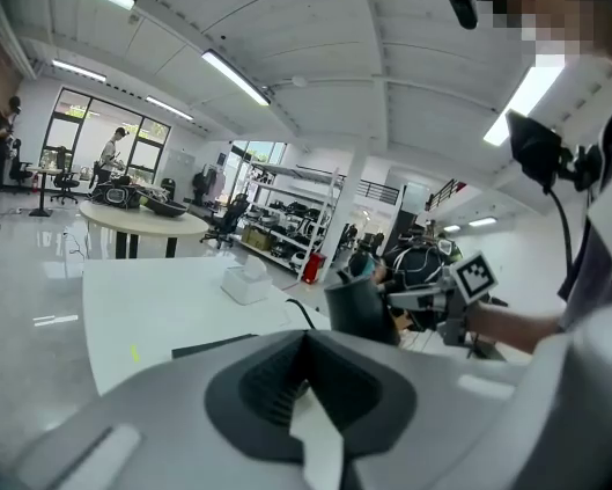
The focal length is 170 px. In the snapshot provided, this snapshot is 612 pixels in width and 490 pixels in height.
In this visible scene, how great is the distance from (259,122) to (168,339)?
444.1 centimetres

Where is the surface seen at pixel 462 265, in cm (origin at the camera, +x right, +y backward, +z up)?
(24.5, -22.2, -3.3)

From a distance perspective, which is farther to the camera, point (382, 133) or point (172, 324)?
point (382, 133)

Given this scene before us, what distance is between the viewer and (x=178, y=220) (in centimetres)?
114.2

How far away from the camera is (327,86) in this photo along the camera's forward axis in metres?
1.86

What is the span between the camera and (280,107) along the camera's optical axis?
266.6 centimetres

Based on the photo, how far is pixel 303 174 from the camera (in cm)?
310.3

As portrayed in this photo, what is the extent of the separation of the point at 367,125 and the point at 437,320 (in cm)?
319.4

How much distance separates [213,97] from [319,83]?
2278 millimetres

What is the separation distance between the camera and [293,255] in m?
2.96

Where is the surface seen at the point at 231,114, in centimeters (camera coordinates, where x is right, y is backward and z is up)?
(-168.9, -326.1, 302.3)

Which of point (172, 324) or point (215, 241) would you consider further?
point (215, 241)

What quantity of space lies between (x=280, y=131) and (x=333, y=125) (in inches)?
54.86

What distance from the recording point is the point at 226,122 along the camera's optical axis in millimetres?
3518

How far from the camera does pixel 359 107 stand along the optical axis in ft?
6.91

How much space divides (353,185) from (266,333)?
3.07 meters

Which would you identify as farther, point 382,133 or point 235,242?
point 235,242

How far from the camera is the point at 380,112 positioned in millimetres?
1832

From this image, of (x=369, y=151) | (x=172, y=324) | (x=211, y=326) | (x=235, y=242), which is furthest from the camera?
(x=235, y=242)

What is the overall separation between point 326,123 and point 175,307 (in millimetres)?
3535

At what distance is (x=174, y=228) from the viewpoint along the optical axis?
94.6 centimetres

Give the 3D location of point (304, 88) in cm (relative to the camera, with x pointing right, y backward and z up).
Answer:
(-0.2, -202.2, 226.8)

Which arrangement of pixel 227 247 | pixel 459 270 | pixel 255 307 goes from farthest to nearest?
pixel 227 247 → pixel 255 307 → pixel 459 270
